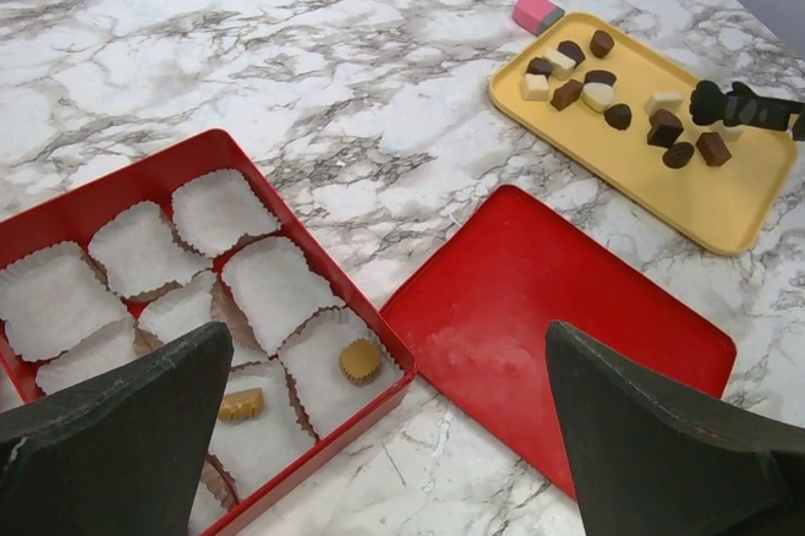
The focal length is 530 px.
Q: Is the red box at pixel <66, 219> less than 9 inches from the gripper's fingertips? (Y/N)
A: N
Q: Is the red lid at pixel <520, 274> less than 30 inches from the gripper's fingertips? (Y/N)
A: Y
